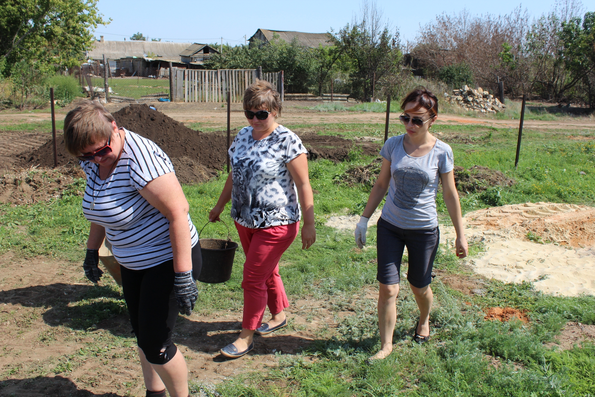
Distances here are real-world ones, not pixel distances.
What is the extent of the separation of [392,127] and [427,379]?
46.4 feet

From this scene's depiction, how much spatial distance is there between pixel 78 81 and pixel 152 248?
2889 cm

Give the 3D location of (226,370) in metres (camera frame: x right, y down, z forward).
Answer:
(-0.49, 1.17, 2.94)

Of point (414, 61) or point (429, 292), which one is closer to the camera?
point (429, 292)

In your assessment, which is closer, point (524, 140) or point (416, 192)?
point (416, 192)

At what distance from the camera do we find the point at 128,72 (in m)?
56.2

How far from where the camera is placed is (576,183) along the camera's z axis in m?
8.24

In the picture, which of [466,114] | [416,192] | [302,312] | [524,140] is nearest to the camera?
[416,192]

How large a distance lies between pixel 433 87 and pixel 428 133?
2446cm

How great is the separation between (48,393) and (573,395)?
314 cm

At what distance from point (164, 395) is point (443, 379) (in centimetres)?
169

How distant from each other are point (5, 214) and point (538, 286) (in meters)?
6.67

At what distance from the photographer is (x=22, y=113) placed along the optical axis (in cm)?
1777

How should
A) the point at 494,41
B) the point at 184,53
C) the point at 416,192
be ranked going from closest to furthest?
the point at 416,192 < the point at 494,41 < the point at 184,53

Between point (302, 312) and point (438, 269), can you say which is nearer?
point (302, 312)

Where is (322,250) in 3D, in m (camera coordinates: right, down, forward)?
(0.30, 0.63, 5.19)

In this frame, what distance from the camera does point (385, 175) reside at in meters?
3.00

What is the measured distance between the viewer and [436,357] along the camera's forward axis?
9.66ft

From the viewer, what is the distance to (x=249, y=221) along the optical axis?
2873 millimetres

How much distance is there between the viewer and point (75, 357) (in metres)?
3.06

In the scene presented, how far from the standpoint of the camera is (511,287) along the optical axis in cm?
416

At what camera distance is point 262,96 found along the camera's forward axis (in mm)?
2812

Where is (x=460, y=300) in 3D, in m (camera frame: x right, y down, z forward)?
(1.48, 0.93, 3.93)
